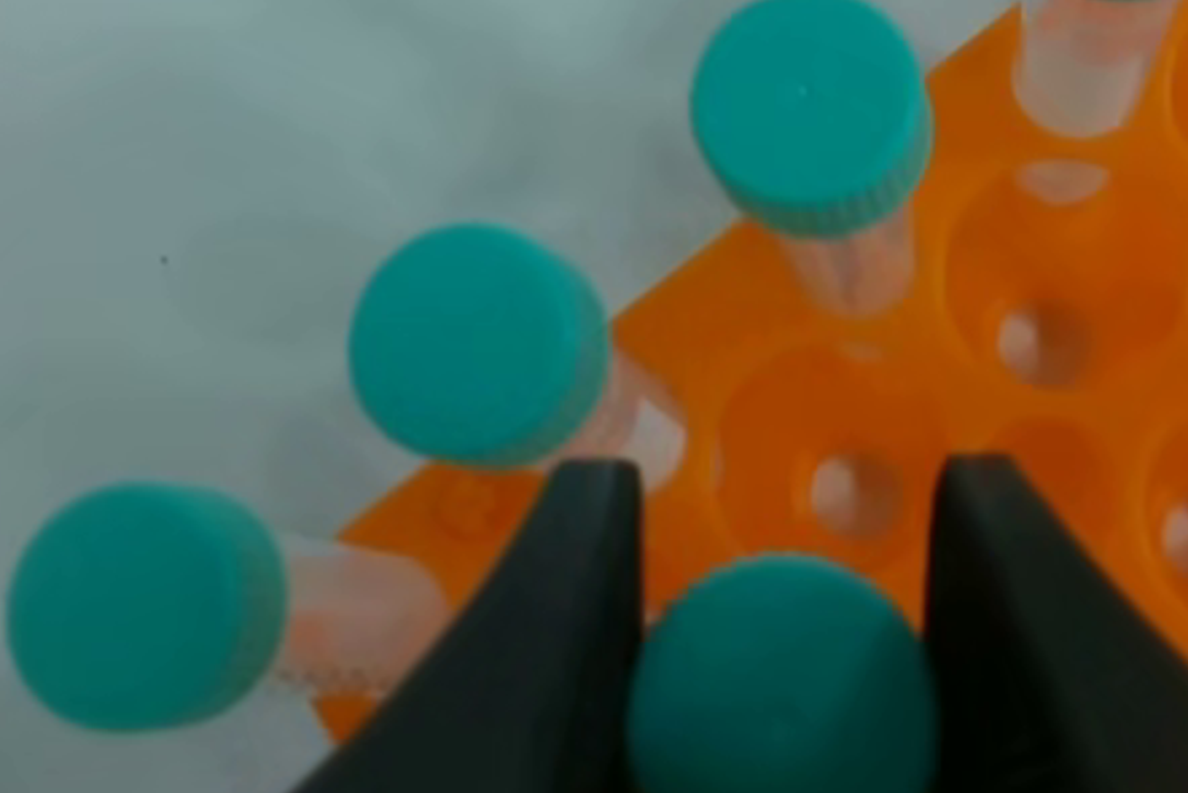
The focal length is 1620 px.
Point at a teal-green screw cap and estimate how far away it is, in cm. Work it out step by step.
Location: (780, 694)
Endpoints: (632, 685), (931, 685)
Size in pixels = 931 - 632 = 299 px
True size ≈ 1.8 cm
Depth = focal length * true size / size in pixels = 1620 * 1.8 / 299 = 9.8 cm
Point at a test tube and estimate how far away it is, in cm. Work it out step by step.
Location: (159, 600)
Endpoints: (227, 495), (227, 708)
Size in pixels = 708 - 495 = 213 px
True size ≈ 1.7 cm
Depth = focal length * true size / size in pixels = 1620 * 1.7 / 213 = 12.9 cm
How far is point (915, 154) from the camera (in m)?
0.14
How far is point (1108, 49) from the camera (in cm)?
17.2
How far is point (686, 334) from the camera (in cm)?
20.3
